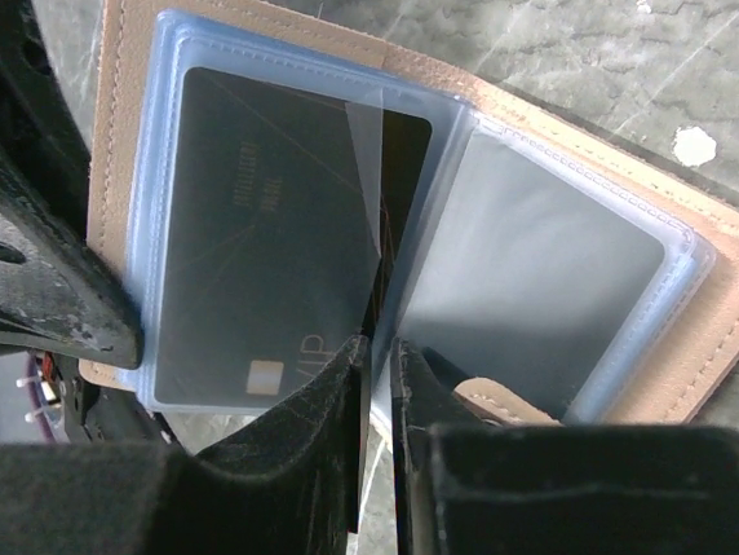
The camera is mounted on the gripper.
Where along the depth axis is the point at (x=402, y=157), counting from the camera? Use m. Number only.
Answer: 0.133
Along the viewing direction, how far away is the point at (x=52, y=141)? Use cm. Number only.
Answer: 14.5
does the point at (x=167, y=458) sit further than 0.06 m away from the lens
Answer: No
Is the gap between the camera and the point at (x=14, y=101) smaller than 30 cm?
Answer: Yes
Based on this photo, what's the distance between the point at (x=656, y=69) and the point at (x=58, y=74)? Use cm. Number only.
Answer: 36.2
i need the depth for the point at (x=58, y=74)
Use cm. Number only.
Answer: 35.4
